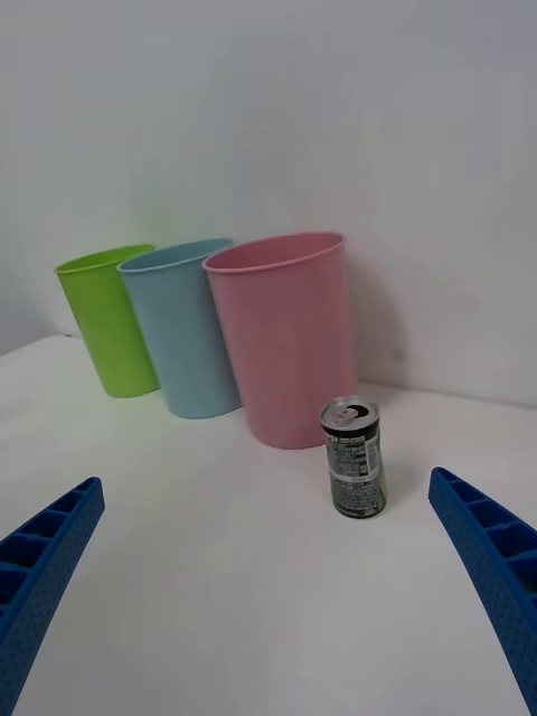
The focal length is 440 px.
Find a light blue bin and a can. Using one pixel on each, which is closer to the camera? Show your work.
Light blue bin: at (172, 299), depth ≈ 55.1 cm
Can: at (351, 431), depth ≈ 36.1 cm
Depths: 36.1 < 55.1
Closer to the camera: can
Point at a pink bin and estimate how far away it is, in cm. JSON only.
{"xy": [285, 321], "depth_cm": 45.5}
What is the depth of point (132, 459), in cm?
56.3
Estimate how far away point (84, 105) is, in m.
0.716
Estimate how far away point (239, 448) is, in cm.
54.3
